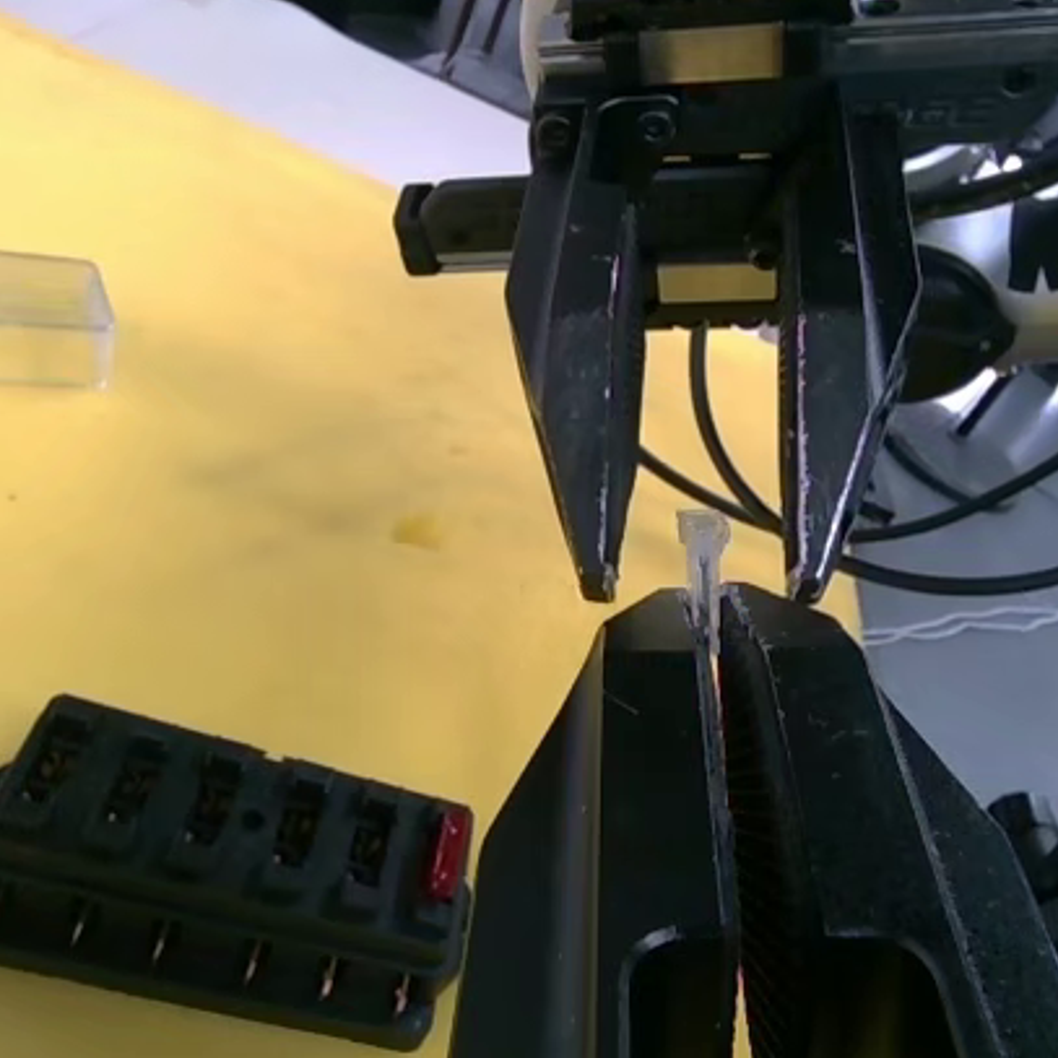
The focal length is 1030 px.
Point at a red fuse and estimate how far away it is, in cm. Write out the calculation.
Pixel: (451, 848)
Opposite edges: (439, 901), (457, 809)
Size in pixels = √((457 − 439)² + (901 − 809)²) = 94 px
Physical size ≈ 2.0 cm
Depth = focal length × physical size / size in pixels = 1030 × 2.0 / 94 = 21.9 cm
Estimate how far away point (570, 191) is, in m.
0.142
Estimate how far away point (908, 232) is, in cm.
13.5
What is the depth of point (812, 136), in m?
0.148
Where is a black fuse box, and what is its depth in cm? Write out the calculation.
Pixel: (144, 856)
Opposite edges: (175, 1000), (232, 741)
Size in pixels = √((232 − 175)² + (1000 − 741)²) = 265 px
Physical size ≈ 4.8 cm
Depth = focal length × physical size / size in pixels = 1030 × 4.8 / 265 = 18.7 cm
